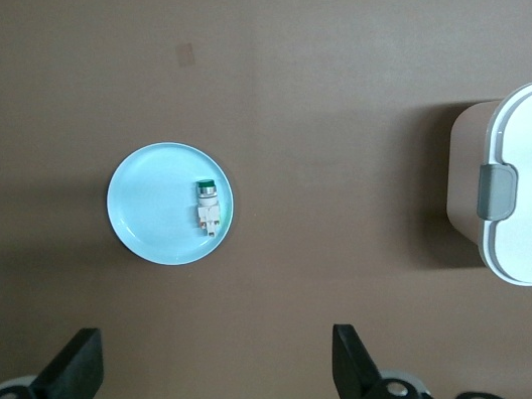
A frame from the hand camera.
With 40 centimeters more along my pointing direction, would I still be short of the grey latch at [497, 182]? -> No
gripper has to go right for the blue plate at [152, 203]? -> No
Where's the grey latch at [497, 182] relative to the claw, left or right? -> The side of the gripper that the grey latch at [497, 182] is on is the right.
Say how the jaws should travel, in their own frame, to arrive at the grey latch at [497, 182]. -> The TCP reaches the grey latch at [497, 182] after a tool-frame translation of 11.5 inches to the right, 1.7 inches up and 10.8 inches forward.
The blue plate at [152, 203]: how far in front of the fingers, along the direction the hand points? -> Along the gripper's pointing direction, the blue plate at [152, 203] lies ahead of the fingertips by 16.5 inches.
